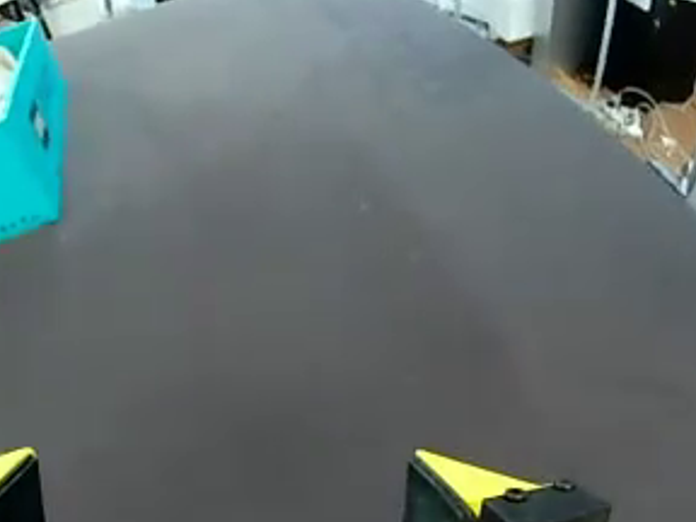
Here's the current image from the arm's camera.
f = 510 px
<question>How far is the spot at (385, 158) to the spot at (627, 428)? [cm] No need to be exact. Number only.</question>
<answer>35</answer>
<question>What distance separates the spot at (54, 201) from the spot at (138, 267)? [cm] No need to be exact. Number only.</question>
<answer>15</answer>
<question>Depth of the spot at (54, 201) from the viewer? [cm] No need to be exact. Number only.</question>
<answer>49</answer>
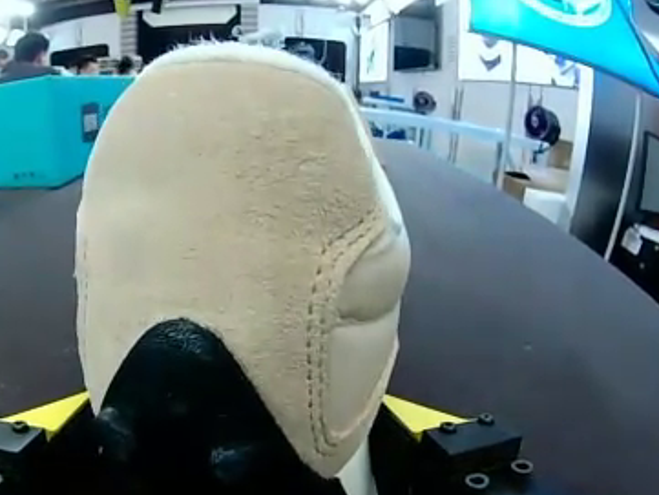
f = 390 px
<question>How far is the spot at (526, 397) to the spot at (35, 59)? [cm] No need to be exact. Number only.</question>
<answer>221</answer>
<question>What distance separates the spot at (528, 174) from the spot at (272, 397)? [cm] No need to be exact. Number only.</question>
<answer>226</answer>
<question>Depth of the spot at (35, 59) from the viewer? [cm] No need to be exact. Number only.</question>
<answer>136</answer>
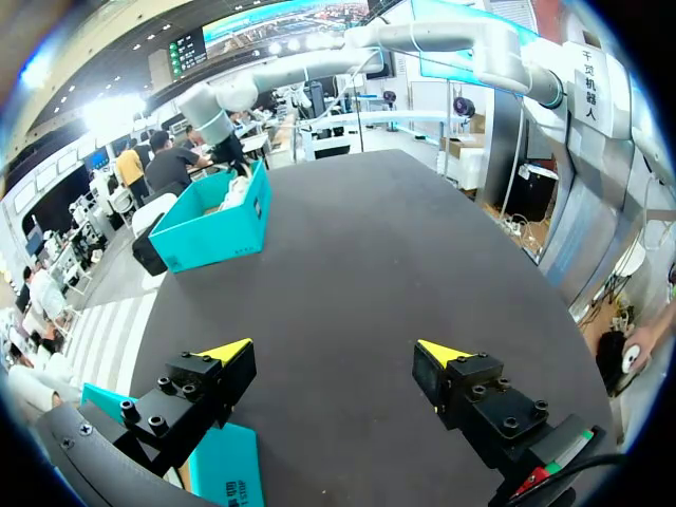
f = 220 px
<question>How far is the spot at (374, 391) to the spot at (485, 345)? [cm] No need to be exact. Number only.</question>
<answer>20</answer>
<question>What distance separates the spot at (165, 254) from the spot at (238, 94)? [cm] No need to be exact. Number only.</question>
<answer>46</answer>
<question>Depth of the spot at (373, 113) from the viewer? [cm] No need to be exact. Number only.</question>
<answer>214</answer>
